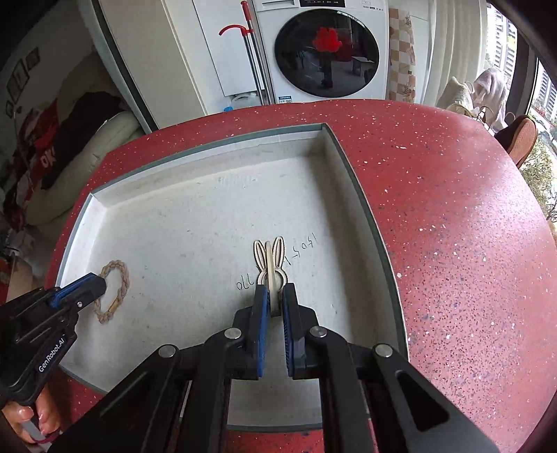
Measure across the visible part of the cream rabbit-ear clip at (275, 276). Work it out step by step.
Actual span: about 1.9 cm
Opposite edges: (257, 278), (286, 275)
Apparent span = sqrt((286 - 257)^2 + (278 - 275)^2) = 29 px
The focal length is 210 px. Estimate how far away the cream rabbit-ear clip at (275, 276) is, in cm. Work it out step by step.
Distance from the camera = focal length * actual span / apparent span = 210 * 1.9 / 29 = 13.8 cm
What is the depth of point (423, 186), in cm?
16.0
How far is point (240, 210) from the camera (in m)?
0.173
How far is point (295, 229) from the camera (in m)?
0.155
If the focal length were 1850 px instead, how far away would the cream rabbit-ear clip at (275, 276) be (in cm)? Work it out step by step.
Distance from the camera = focal length * actual span / apparent span = 1850 * 1.9 / 29 = 121.2 cm
